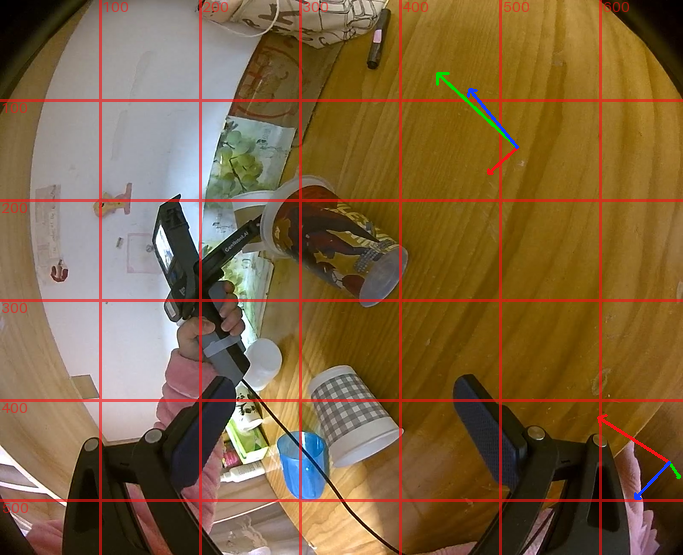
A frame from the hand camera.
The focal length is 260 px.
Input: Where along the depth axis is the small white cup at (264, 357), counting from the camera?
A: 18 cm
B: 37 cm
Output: B
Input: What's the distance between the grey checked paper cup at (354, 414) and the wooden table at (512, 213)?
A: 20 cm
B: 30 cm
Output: A
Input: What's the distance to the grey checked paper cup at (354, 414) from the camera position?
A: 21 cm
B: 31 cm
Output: A
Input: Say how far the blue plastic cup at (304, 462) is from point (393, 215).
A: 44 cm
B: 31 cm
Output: B
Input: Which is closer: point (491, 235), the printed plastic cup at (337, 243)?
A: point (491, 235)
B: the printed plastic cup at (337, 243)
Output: A
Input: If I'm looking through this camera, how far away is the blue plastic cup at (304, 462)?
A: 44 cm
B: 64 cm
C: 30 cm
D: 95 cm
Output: C
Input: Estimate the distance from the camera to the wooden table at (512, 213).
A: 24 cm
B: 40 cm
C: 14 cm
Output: C
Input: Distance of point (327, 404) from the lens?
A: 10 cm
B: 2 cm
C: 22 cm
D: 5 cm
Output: C
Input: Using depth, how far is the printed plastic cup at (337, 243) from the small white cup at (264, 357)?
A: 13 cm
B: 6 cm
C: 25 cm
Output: C
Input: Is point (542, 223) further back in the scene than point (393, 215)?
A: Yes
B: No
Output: B
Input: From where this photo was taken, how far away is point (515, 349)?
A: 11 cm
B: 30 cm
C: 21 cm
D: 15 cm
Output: D
